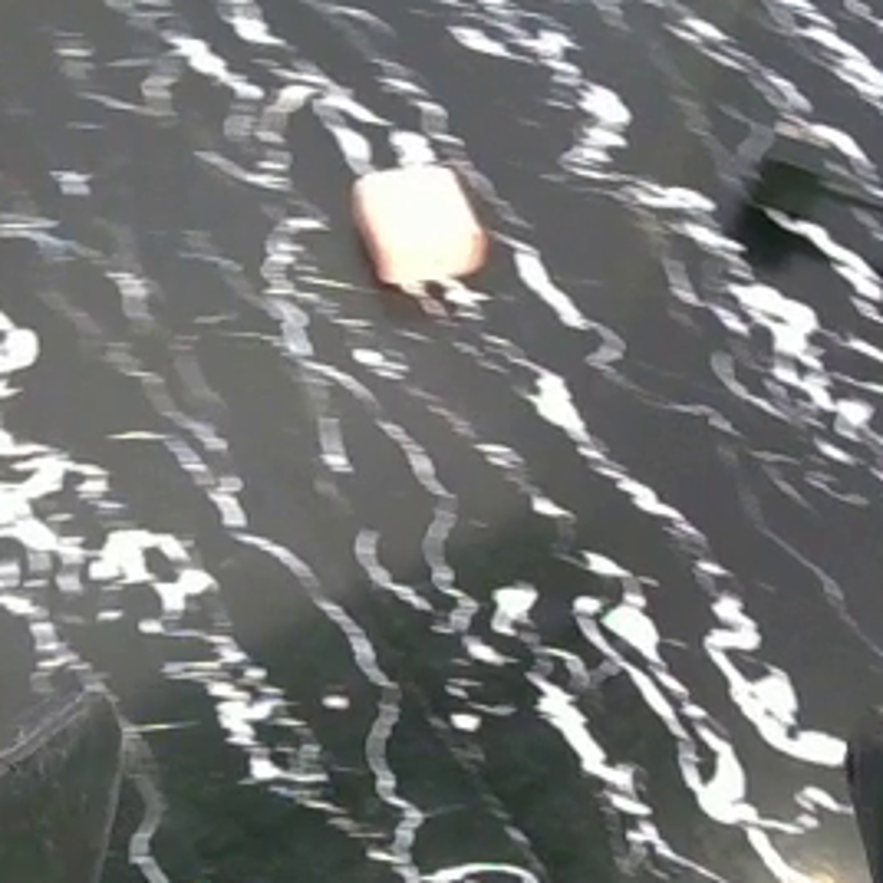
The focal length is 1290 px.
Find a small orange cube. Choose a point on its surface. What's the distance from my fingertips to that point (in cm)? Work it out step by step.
Where the fingertips would meet: at (485, 749), depth ≈ 14.9 cm
Small orange cube: at (420, 228), depth ≈ 57.6 cm
Ahead = object depth - fingertip depth = 57.6 - 14.9 = 42.7 cm
Right of the fingertips ≈ -3.5 cm
Down from the fingertips ≈ -17.8 cm
Distance = √(ahead² + right² + down²) = √(42.7² + (-3.5)² + (-17.8)²) = 46.4 cm
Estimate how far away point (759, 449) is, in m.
0.57
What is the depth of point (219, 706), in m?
0.47
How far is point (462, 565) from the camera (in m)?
0.52
